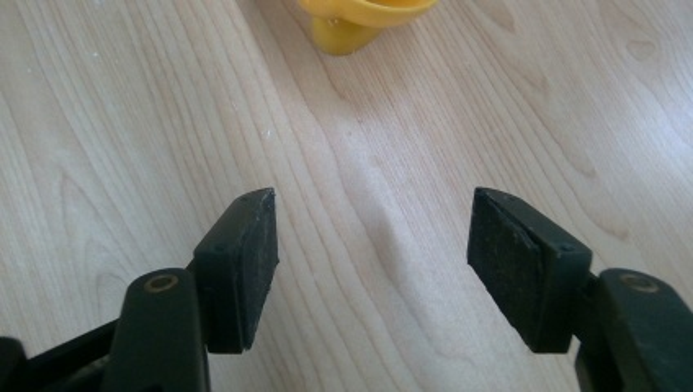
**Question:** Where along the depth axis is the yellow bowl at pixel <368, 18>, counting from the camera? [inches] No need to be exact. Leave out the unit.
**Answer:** 5

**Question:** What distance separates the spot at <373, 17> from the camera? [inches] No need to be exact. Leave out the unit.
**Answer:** 5

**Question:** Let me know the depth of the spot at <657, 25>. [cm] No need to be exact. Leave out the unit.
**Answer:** 18

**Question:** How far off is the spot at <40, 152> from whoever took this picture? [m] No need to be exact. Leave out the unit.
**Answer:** 0.16

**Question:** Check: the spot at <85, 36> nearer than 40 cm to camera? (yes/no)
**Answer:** Yes

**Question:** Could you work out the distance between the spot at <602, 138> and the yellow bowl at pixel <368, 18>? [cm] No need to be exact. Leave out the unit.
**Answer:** 13

